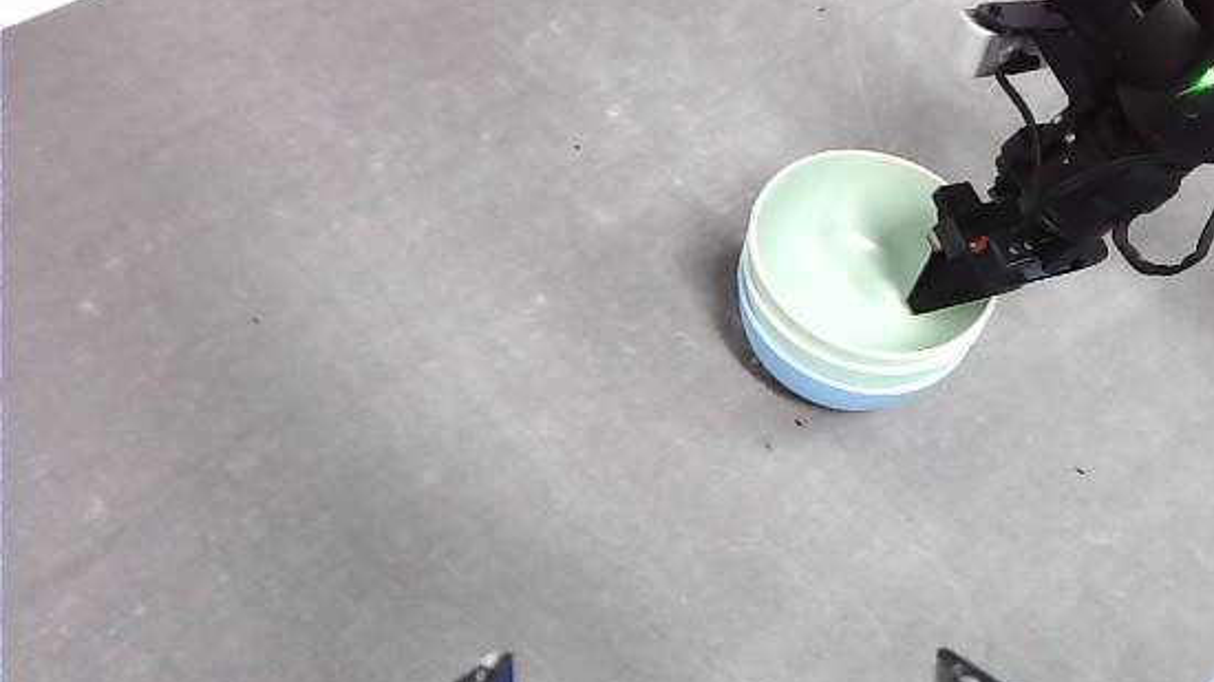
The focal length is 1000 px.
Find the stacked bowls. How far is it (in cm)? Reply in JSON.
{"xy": [850, 285], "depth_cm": 57.0}
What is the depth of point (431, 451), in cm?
54.5
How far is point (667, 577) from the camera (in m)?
0.526
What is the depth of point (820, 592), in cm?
53.2
